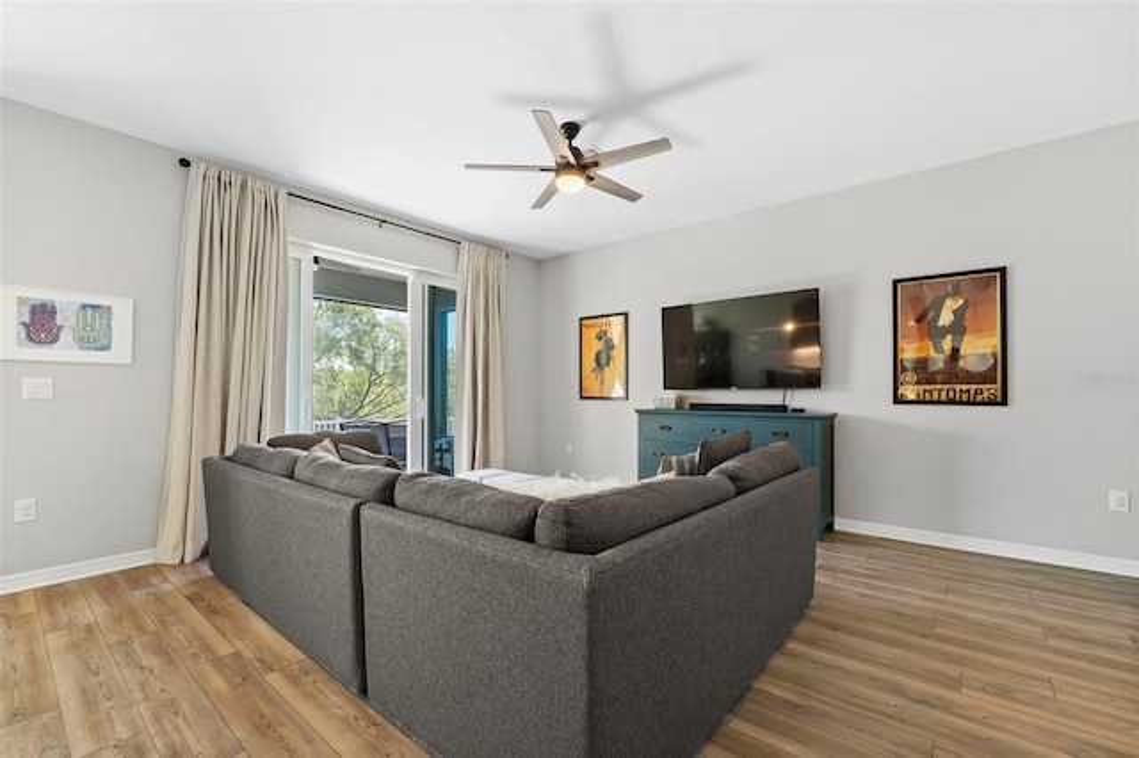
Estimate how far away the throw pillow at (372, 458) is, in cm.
244.1
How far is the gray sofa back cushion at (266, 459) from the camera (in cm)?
248.6
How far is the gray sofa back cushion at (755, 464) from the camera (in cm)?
218.9
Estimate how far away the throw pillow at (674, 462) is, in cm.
224.8
